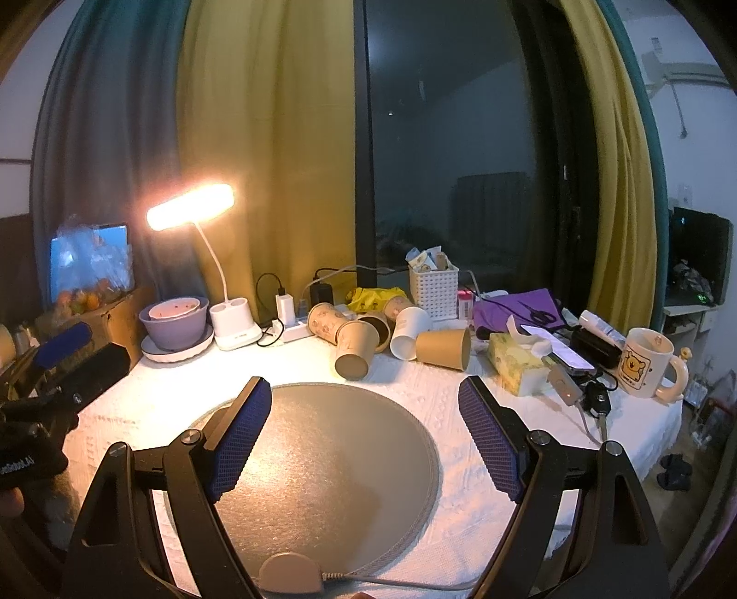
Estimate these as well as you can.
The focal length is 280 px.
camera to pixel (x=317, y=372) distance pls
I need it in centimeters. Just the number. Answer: 45.5
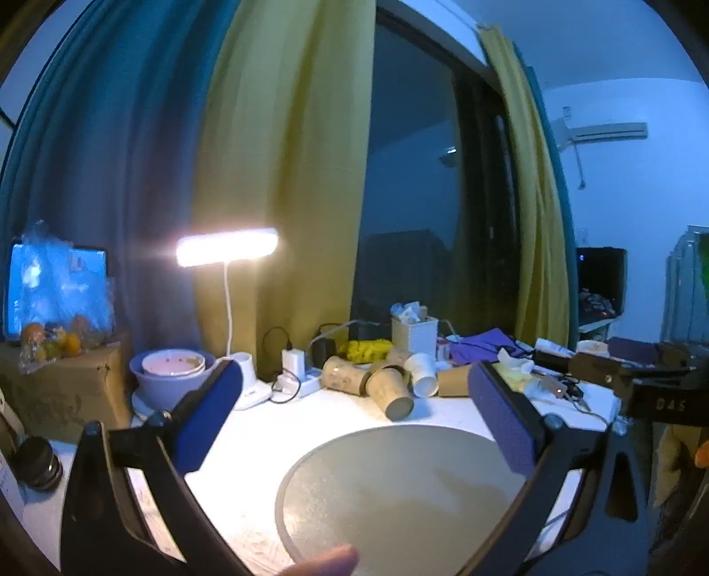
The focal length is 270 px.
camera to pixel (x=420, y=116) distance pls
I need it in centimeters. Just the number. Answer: 106.8
